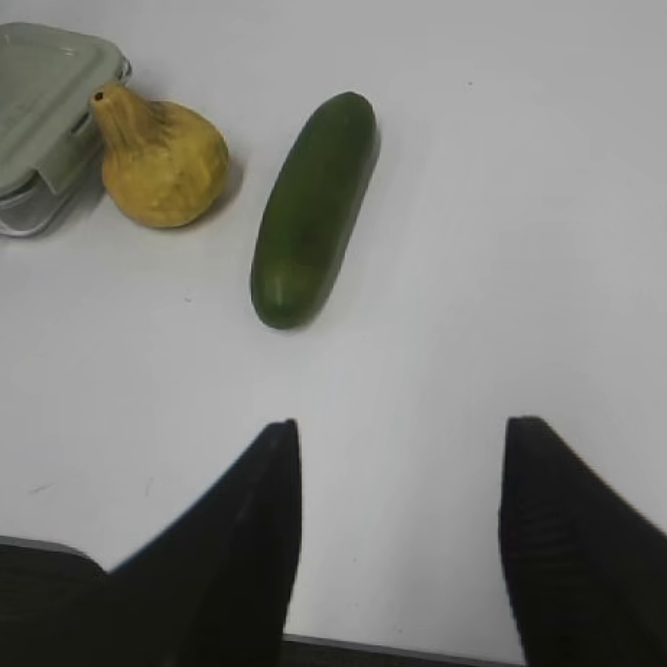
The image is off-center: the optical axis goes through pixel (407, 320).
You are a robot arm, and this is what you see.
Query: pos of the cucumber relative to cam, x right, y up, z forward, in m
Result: (-0.052, 0.069, 0.399)
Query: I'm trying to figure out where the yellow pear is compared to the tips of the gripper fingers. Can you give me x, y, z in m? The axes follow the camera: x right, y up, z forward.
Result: (-0.132, 0.111, 0.271)
